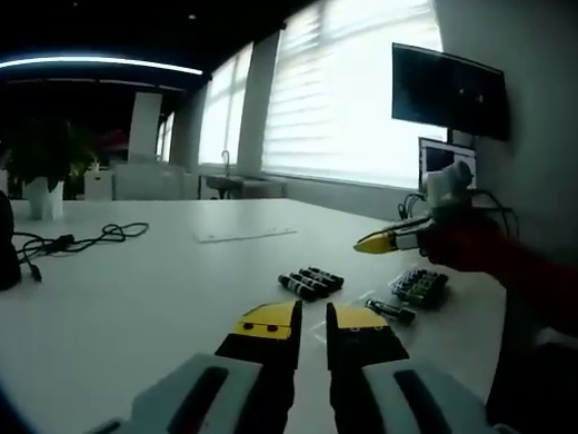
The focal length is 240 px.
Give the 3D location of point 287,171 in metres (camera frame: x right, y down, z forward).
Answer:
(-0.018, -0.418, 2.168)

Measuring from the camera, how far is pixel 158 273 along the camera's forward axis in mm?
359

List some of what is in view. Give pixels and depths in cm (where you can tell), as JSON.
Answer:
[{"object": "single bottle", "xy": [390, 309], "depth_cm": 26.8}, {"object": "potted plant", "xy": [46, 181]}, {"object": "loose black cable", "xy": [65, 240]}, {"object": "white table", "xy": [148, 309], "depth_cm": 25.0}, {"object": "small box", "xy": [421, 286], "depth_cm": 31.5}, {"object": "dark monitor", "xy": [448, 89], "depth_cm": 71.3}]

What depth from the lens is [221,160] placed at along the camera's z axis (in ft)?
10.956

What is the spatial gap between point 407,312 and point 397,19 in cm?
182.6

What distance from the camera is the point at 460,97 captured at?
2.317 ft

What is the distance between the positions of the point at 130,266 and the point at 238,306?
0.799 feet

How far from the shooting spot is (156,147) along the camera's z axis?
463.9 cm

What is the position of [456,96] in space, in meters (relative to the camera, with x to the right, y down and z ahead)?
(0.698, -0.509, 0.711)

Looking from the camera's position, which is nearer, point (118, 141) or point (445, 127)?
point (445, 127)

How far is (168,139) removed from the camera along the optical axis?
512.4cm

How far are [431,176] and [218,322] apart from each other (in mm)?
329

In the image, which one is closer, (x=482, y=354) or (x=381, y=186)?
(x=482, y=354)

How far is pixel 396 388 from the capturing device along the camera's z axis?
0.049m

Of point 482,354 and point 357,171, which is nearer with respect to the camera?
point 482,354

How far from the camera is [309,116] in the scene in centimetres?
186.8

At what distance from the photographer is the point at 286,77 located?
6.735ft

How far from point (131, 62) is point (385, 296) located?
4609 mm
